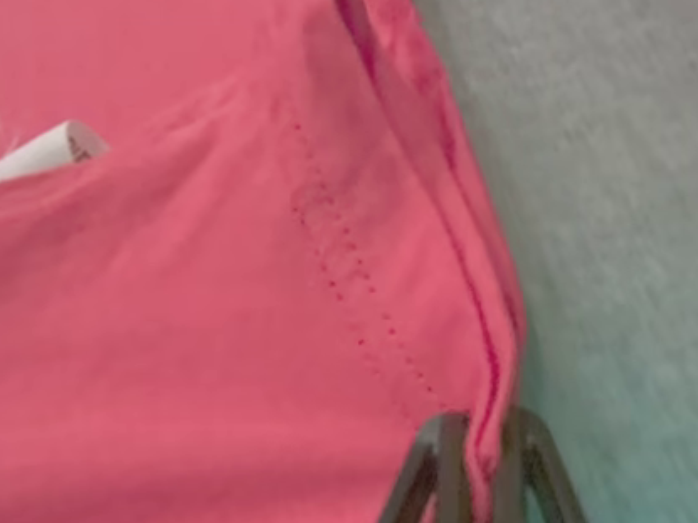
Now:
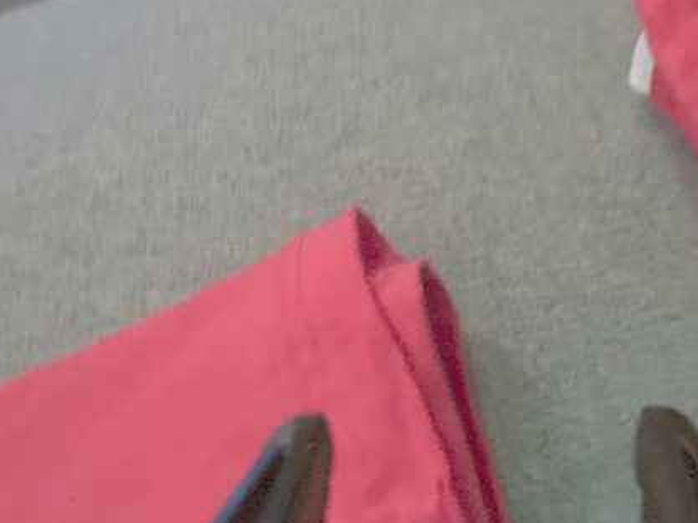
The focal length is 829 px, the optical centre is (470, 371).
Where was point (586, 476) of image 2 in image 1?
[627, 235]
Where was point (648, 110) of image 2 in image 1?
out of view
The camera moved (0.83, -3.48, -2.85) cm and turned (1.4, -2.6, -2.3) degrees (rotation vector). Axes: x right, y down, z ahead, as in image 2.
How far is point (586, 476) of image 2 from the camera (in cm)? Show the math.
In image 1: (627, 235)
Lens distortion: small
With the camera's turn undone = (627, 235) rotated by (-1.4, 2.6, 2.3) degrees = (671, 262)
Parallax in y = 262 − 476 = -214 px
Pixels from centre = 262 − 371 = -109 px
Depth = (focal length × move down − pixels from centre × move ahead) ÷ parallax = (829 × (-3.48) − (-109) × (-2.85)) ÷ (-214) = (-2884.92 − 310.65) ÷ (-214) = -3195.57 ÷ (-214) = 14.9 cm
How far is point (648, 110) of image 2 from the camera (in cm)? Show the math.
In image 1: out of view, so can't triangulate
Depth by eye ≈ 19.4 cm
